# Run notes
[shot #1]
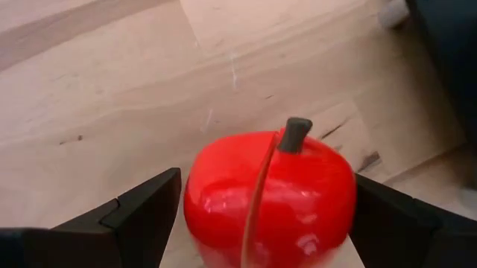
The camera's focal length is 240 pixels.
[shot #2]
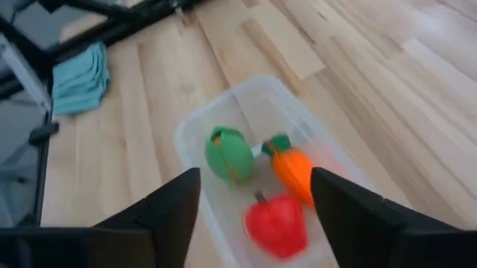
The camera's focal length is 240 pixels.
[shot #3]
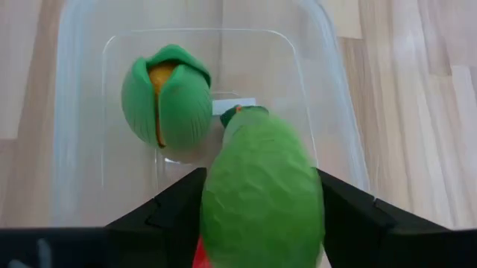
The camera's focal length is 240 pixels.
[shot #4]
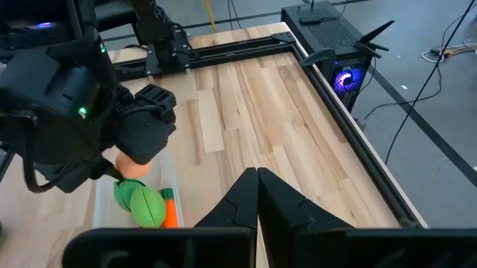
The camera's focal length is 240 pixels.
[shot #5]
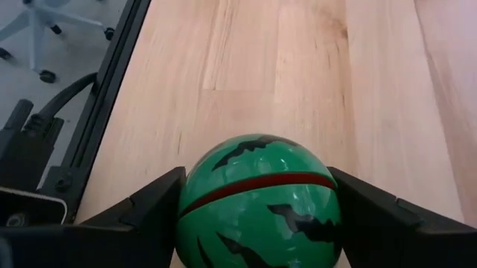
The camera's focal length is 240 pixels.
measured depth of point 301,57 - 6.1in
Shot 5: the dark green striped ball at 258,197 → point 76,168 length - 5.0in
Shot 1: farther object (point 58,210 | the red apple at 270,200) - point 58,210
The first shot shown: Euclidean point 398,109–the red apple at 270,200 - 3.7in
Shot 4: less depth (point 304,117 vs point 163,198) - point 163,198
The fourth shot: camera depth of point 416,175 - 54.3in
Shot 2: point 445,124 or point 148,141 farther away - point 148,141
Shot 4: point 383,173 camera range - 17.2in
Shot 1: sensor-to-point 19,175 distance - 4.4in
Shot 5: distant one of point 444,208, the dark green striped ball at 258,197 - point 444,208
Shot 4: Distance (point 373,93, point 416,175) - 27.4in
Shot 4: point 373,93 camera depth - 71.6in
